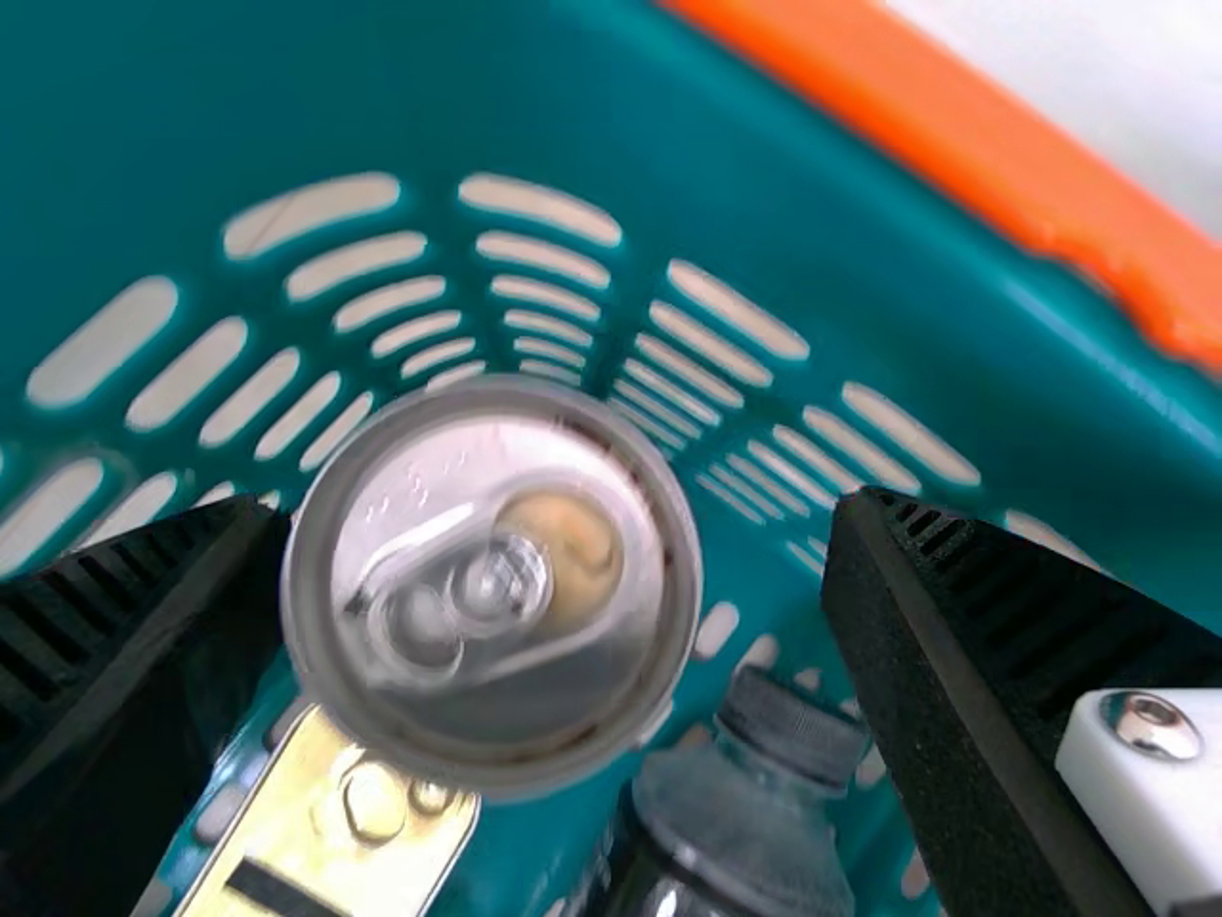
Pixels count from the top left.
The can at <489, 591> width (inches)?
2 in
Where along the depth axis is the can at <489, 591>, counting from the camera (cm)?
10 cm
